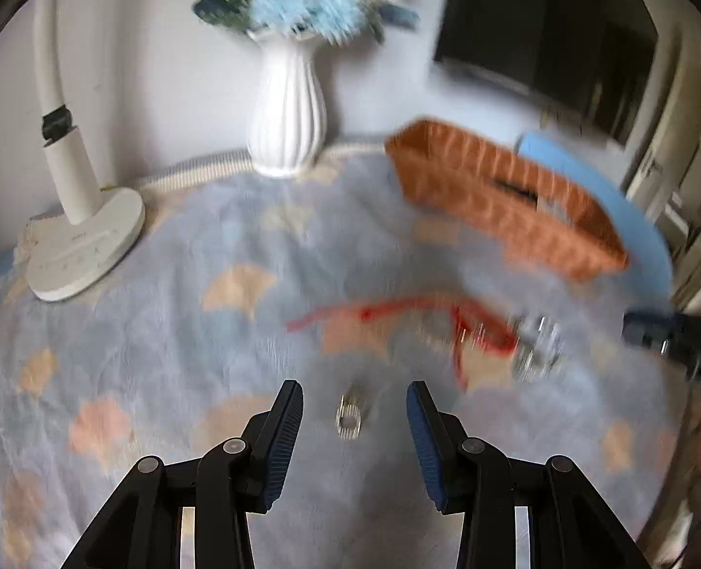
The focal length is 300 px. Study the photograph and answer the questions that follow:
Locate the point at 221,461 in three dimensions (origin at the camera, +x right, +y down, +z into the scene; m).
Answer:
(-0.035, 0.046, 0.064)

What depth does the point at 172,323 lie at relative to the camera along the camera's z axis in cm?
18.5

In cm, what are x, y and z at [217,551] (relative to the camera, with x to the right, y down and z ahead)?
(-2.6, 5.0, 3.6)

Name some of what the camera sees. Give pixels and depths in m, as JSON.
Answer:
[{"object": "fleecy cloth", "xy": [177, 356], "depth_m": 0.169}, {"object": "small silver clip", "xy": [350, 416], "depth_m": 0.160}]

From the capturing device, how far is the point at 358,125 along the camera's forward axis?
1.399ft

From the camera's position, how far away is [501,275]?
10.27 inches

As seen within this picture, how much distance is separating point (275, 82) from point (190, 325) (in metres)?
0.238

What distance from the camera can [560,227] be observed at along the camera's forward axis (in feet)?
0.735

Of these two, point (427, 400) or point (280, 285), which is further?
point (280, 285)

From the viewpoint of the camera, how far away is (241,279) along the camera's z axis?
0.220 m

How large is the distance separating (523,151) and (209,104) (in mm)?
617

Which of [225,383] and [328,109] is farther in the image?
[328,109]

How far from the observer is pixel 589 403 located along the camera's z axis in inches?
6.84

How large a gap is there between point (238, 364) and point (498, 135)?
26.58 inches

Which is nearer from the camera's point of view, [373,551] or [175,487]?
[175,487]

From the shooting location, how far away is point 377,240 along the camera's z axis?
10.62 inches

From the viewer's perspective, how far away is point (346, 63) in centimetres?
33.9

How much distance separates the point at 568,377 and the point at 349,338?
181mm
